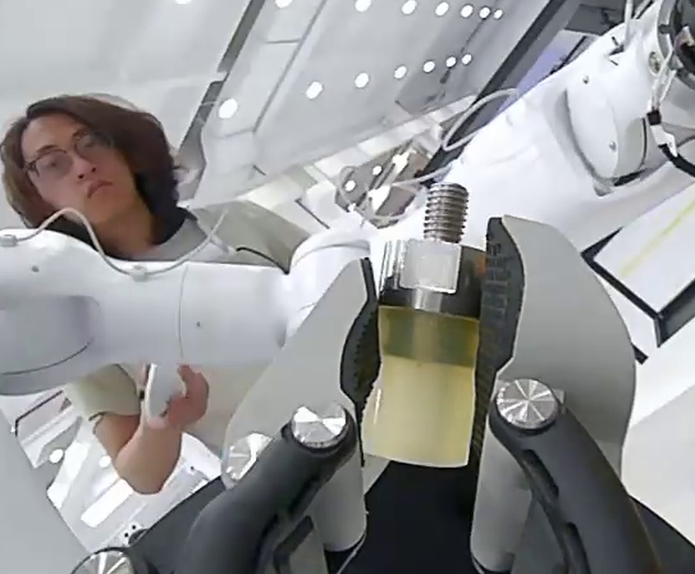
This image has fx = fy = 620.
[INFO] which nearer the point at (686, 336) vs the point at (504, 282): the point at (504, 282)
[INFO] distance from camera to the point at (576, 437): 80 millimetres
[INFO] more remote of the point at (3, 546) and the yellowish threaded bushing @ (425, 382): the point at (3, 546)
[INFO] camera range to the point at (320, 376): 100 millimetres
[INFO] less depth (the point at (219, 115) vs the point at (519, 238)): the point at (519, 238)
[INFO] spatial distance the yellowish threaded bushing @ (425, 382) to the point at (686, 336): 547 millimetres
